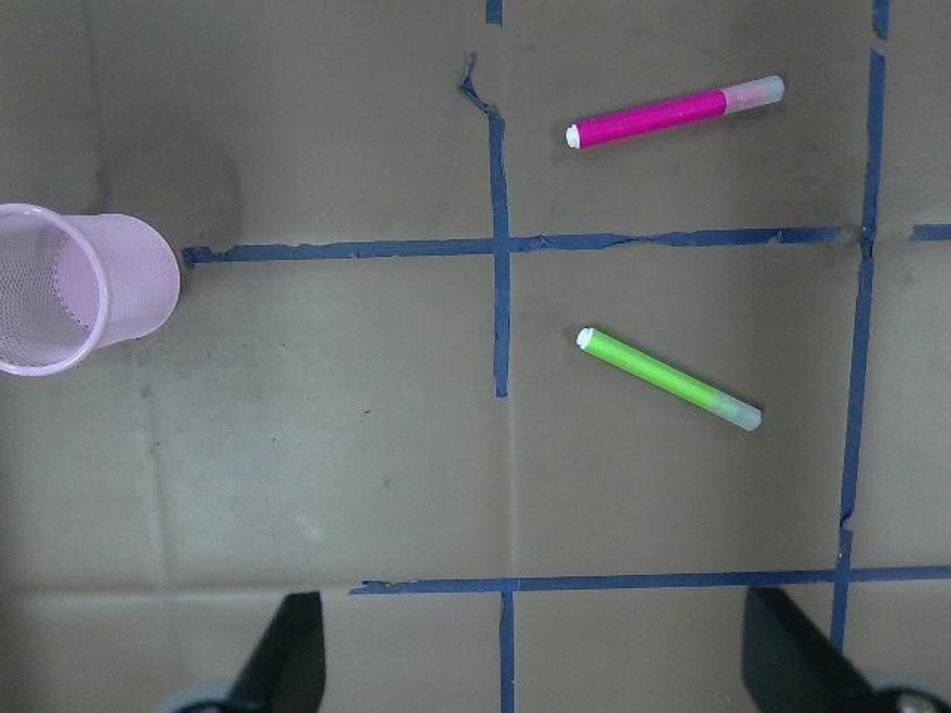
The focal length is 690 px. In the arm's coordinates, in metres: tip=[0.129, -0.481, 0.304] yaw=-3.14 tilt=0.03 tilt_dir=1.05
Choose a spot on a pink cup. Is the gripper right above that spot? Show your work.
Pink cup: at (110, 288)
Where the gripper would land: (505, 387)
Offset right in the picture ≈ -0.209 m
Offset up in the picture ≈ 0.072 m
Picture right, in the arm's axes = (cos(yaw), sin(yaw)) = (cos(-3.14), sin(-3.14)) = (-1.000, -0.002)
Picture up, in the arm's axes = (-sin(yaw), cos(yaw)) = (0.002, -1.000)
Move = offset right * picture right + offset up * picture up = -0.209 * (-1.000, -0.002) + 0.072 * (0.002, -1.000) = (0.209, -0.072) m
Goal = tip + move = (0.129, -0.481) + (0.209, -0.072) = (0.338, -0.553) m
Length of the move = sqrt(0.209^2 + (-0.072)^2) = 0.221 m
Lined up (within 0.02 m)? 0.221 >= 0.02, so no
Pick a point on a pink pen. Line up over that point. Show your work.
Pink pen: at (718, 103)
Where the gripper would land: (505, 387)
Offset right in the picture ≈ 0.132 m
Offset up in the picture ≈ 0.179 m
Picture right, in the arm's axes = (cos(yaw), sin(yaw)) = (cos(-3.14), sin(-3.14)) = (-1.000, -0.002)
Picture up, in the arm's axes = (-sin(yaw), cos(yaw)) = (0.002, -1.000)
Move = offset right * picture right + offset up * picture up = 0.132 * (-1.000, -0.002) + 0.179 * (0.002, -1.000) = (-0.132, -0.179) m
Goal = tip + move = (0.129, -0.481) + (-0.132, -0.179) = (-0.003, -0.660) m
Length of the move = sqrt((-0.132)^2 + (-0.179)^2) = 0.222 m
Lined up to begin with (within 0.02 m)? 0.222 >= 0.02, so no
